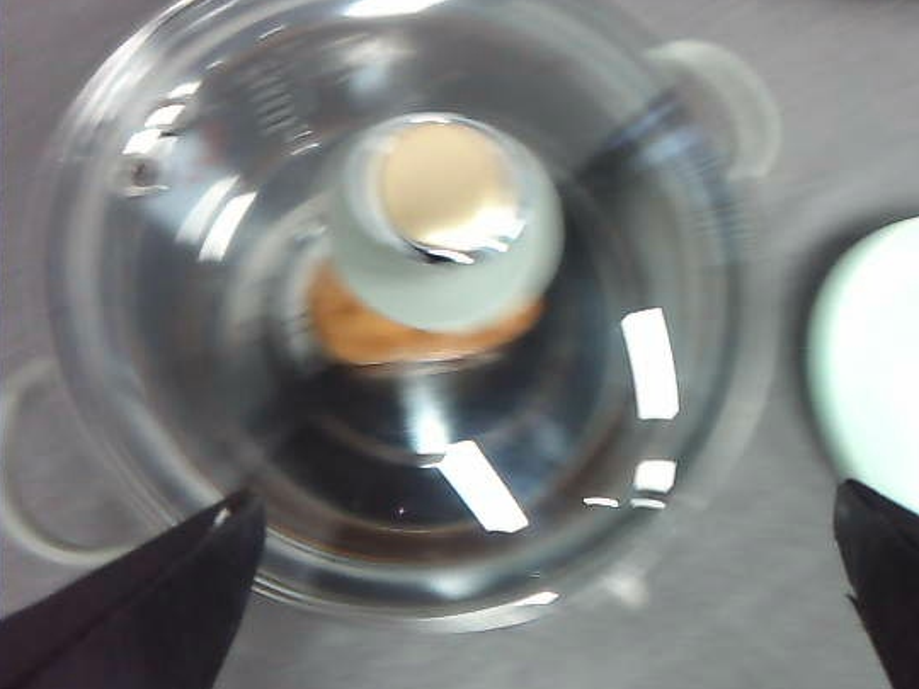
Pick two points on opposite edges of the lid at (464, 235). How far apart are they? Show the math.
Real span ≈ 23.5 cm
Edges: (118, 466), (680, 92)
Apparent span = √((680 − 118)² + (466 − 92)²) = 675 px
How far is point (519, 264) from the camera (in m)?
0.24
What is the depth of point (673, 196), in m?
0.32
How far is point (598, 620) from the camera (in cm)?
38.4
